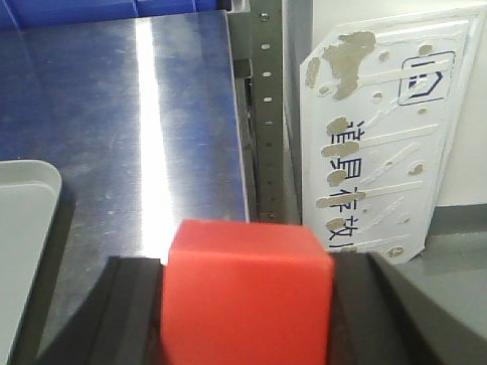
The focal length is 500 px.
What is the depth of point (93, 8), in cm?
55.9
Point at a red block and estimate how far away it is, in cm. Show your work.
Position in the image: (248, 288)
Endpoints: (162, 314), (327, 322)
Size in pixels = sqrt((327 - 162)^2 + (322 - 314)^2) = 165 px
True size: about 3.1 cm
Depth = focal length * true size / size in pixels = 500 * 3.1 / 165 = 9.4 cm
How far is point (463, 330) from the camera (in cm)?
8.0
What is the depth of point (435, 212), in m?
1.149
